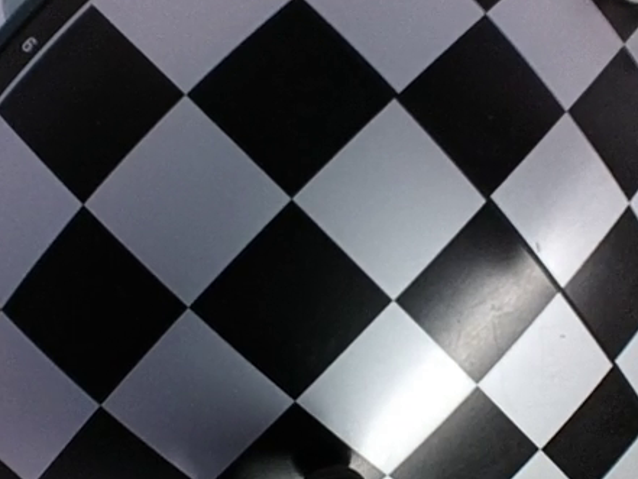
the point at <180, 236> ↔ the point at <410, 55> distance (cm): 6.3
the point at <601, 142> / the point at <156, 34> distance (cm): 11.0
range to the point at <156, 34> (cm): 9.6
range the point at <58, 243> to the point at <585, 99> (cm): 13.0
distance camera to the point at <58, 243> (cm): 9.6
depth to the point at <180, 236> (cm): 10.0
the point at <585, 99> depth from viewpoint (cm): 11.1
